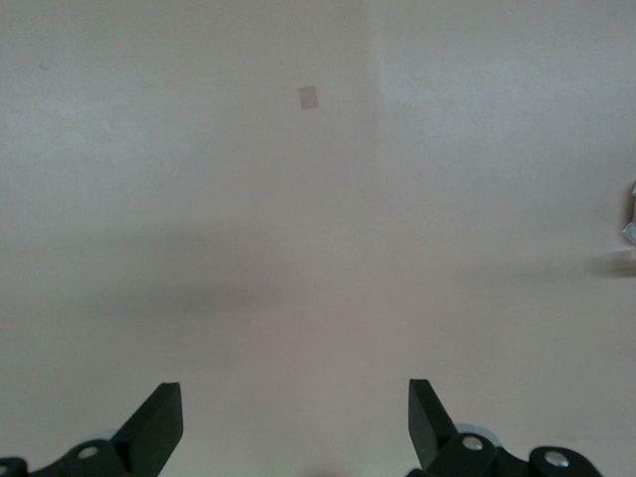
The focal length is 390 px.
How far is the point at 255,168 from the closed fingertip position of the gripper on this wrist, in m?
0.440

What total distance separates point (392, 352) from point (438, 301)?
0.365 feet

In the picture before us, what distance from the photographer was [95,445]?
0.105 m

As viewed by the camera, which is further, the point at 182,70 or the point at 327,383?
the point at 327,383

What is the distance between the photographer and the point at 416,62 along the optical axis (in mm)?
529

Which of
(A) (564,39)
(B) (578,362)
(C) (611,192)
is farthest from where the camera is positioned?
(B) (578,362)

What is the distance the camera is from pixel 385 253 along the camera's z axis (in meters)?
0.587

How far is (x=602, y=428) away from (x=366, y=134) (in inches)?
24.99

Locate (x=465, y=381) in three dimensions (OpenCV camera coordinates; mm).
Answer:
(238, 228, 632)

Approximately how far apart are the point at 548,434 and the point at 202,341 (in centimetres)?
60.5

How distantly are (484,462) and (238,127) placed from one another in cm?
52.8

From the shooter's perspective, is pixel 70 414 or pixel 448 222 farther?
pixel 70 414

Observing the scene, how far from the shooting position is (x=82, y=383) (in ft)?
2.087

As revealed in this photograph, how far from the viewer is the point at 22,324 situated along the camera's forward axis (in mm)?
615

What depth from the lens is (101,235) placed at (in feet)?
1.913

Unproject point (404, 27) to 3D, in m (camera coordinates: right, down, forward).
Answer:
(0.114, -0.293, 0.519)

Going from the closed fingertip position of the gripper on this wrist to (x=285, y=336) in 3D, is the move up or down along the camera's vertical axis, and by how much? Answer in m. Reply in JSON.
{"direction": "down", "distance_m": 0.087}

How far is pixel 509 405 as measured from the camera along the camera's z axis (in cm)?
64.1

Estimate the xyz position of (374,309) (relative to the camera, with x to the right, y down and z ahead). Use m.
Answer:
(0.083, 0.105, 0.606)

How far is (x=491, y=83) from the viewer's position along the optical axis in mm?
534

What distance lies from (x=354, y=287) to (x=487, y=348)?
0.241m

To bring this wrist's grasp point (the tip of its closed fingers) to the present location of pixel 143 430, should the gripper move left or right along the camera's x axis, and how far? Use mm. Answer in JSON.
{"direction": "left", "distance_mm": 44}

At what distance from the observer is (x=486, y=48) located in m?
0.524

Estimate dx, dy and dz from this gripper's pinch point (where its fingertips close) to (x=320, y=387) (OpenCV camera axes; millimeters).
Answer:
(9, 176, 471)

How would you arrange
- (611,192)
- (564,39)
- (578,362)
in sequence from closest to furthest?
1. (564,39)
2. (611,192)
3. (578,362)

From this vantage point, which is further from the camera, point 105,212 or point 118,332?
point 118,332

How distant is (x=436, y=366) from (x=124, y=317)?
509 mm
